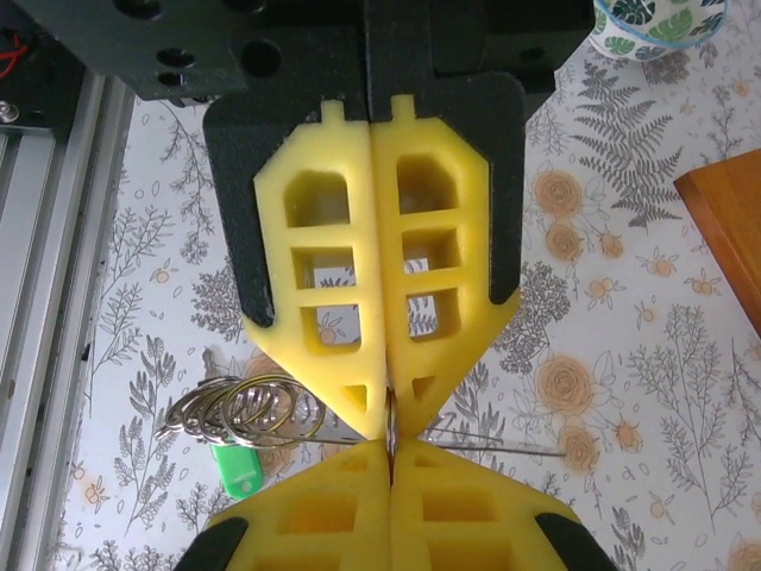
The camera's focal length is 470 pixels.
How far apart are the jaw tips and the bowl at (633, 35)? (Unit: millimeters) The fingertips are 392 mm from the bowl at (633, 35).
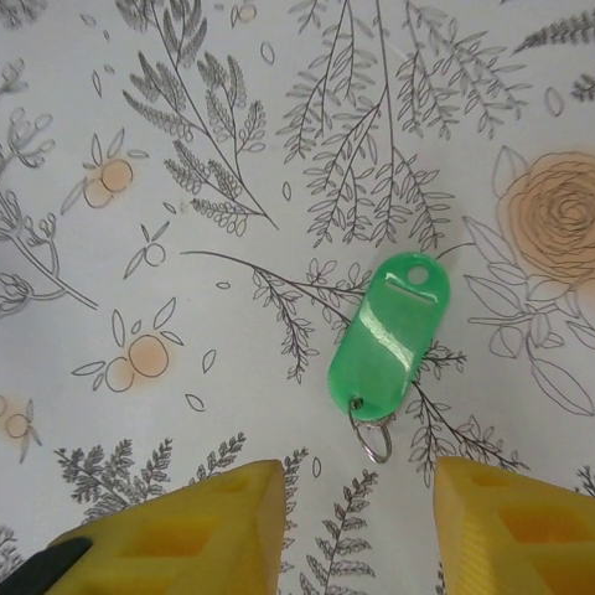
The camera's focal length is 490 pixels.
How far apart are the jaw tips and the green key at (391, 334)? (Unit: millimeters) The fingertips are 48 mm from the green key at (391, 334).
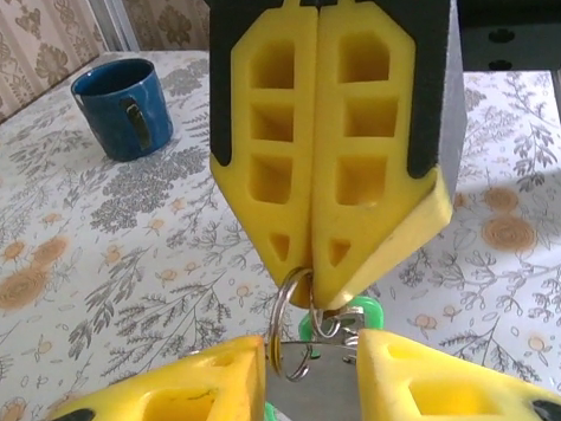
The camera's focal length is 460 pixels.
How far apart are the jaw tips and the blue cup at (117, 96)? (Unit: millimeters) The fingertips are 427 mm from the blue cup at (117, 96).
